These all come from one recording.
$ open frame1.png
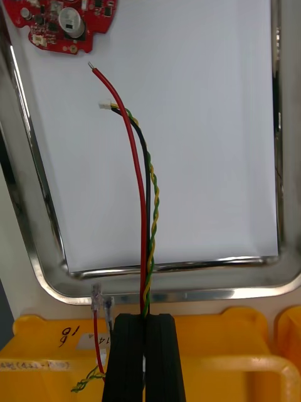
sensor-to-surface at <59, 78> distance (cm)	21.3
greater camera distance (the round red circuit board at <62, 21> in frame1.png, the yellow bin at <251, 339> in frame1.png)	yellow bin
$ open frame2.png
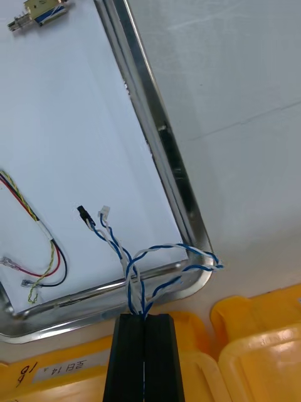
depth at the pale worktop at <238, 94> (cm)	22.5
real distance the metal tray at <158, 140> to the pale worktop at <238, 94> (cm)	8.9
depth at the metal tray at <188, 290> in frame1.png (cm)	22.6
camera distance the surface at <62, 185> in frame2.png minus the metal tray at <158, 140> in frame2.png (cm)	3.8
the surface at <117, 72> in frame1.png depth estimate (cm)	20.6
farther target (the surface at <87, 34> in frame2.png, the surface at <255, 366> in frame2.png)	surface at <255, 366> in frame2.png
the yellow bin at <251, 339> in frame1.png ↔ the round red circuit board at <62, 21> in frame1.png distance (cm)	30.1
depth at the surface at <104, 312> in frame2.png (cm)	25.0
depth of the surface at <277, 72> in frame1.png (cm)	19.2
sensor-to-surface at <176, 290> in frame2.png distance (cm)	24.0
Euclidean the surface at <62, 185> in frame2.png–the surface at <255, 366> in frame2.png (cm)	28.2
